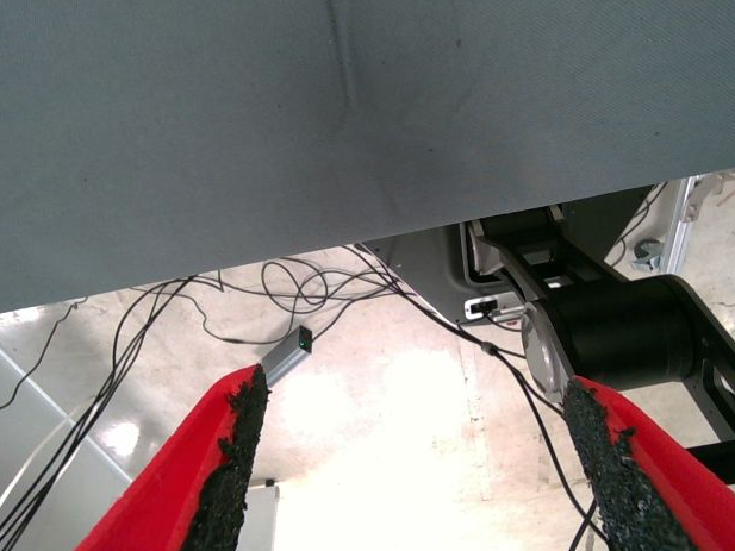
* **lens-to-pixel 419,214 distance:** 0.235 m
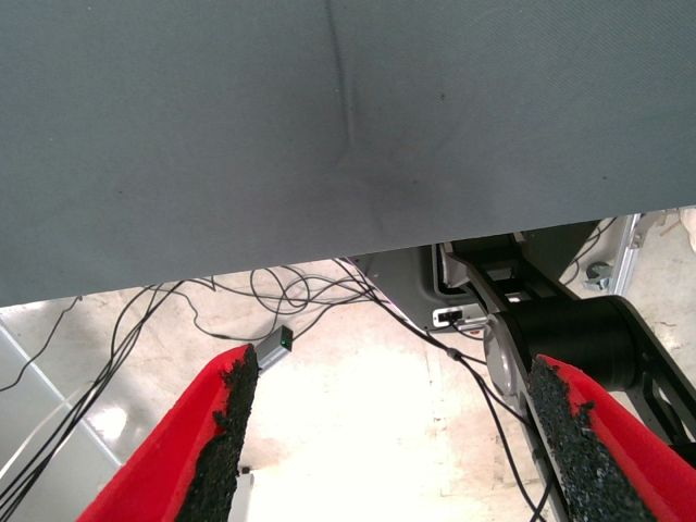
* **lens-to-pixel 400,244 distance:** 0.255 m
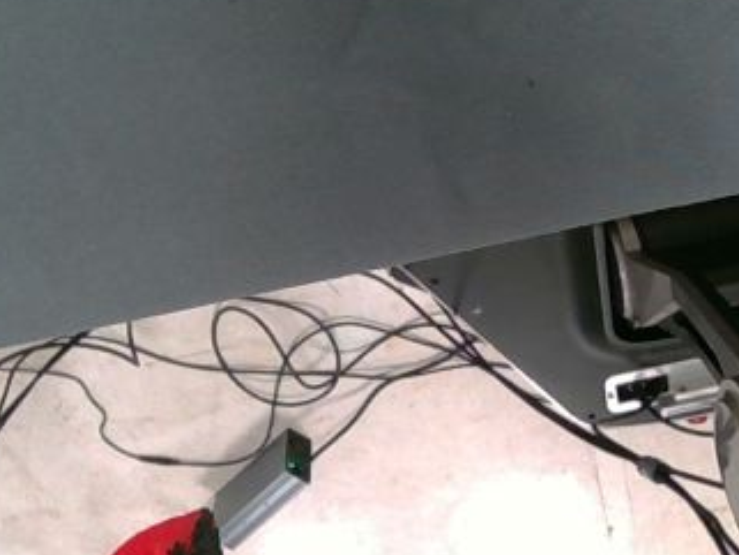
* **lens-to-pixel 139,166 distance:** 0.223 m
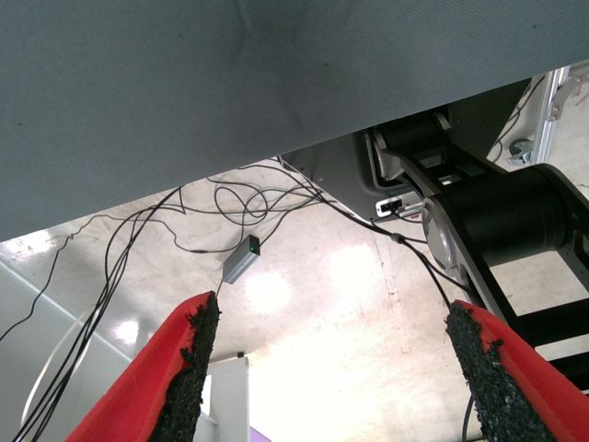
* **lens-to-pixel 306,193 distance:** 1.341 m
